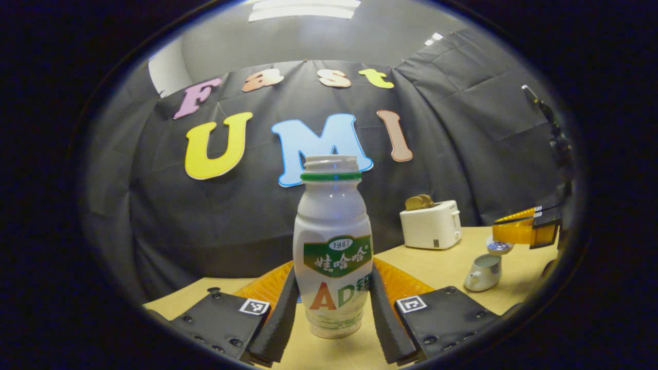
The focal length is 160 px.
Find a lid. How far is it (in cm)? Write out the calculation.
Position in the image: (330, 167)
Edges: (305, 167), (358, 167)
Size in pixels = 358 − 305 = 53 px
Physical size ≈ 3.2 cm
Distance = focal length × physical size / size in pixels = 160 × 3.2 / 53 = 9.7 cm
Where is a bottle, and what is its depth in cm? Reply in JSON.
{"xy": [332, 237], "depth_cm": 8.9}
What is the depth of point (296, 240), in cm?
9.8
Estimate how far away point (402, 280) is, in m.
0.09
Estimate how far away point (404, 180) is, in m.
0.71
